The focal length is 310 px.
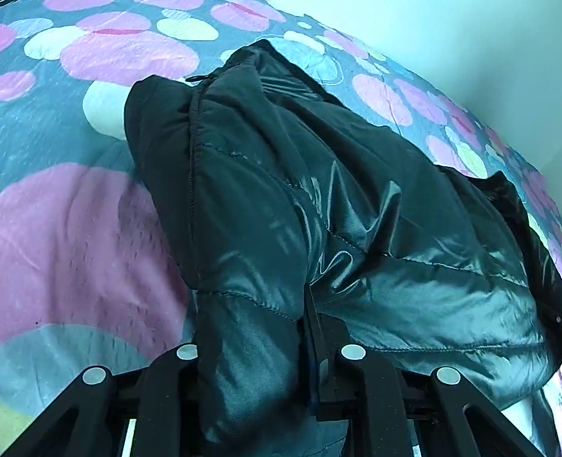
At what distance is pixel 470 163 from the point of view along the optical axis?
541 millimetres

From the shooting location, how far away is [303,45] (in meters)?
0.511

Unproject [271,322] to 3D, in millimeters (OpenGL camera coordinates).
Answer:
(-3, -30, -96)

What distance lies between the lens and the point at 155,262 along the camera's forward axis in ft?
0.533

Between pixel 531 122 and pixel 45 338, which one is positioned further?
pixel 531 122

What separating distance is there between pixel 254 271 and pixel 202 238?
2.2 cm

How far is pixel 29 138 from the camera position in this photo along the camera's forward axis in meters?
0.167

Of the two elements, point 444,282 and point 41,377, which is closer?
point 41,377

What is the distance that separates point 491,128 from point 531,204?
0.382m

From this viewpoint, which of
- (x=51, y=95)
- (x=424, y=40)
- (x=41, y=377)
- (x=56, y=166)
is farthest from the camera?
(x=424, y=40)

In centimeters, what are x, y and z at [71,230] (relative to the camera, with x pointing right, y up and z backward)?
(-12.0, -0.2, -14.9)

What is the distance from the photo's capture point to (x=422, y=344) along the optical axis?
0.137 metres

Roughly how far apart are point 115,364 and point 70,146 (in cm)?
15.4

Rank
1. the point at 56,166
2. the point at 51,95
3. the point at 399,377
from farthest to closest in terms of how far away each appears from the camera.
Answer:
the point at 51,95 → the point at 56,166 → the point at 399,377

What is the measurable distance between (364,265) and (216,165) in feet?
0.262

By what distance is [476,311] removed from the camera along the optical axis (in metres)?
0.153

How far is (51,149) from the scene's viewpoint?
171 mm

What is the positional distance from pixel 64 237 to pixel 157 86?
10.2 centimetres

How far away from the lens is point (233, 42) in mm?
409

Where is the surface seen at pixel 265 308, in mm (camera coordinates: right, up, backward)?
(-5, -26, -99)

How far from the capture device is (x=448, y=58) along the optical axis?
0.720 meters

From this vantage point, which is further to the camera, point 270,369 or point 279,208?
point 279,208
